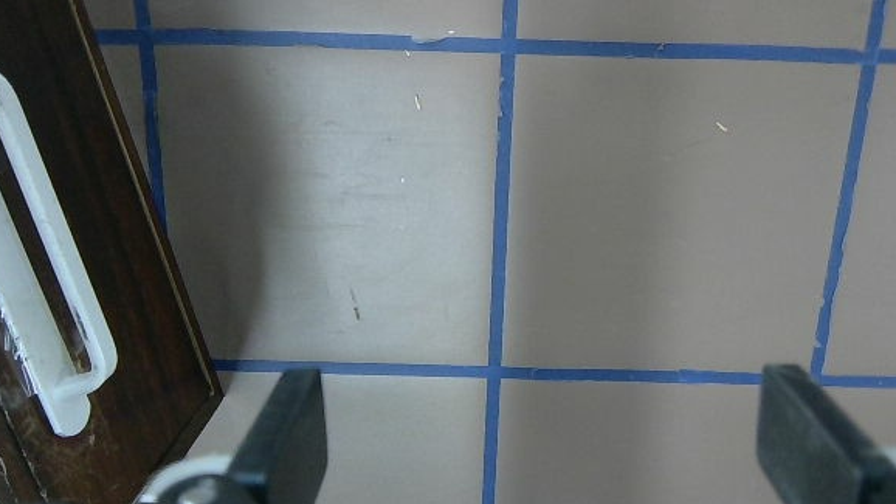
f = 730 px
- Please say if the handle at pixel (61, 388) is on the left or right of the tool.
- left
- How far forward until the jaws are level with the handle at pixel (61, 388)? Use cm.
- 17.5 centimetres
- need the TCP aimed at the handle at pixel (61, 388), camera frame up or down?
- down
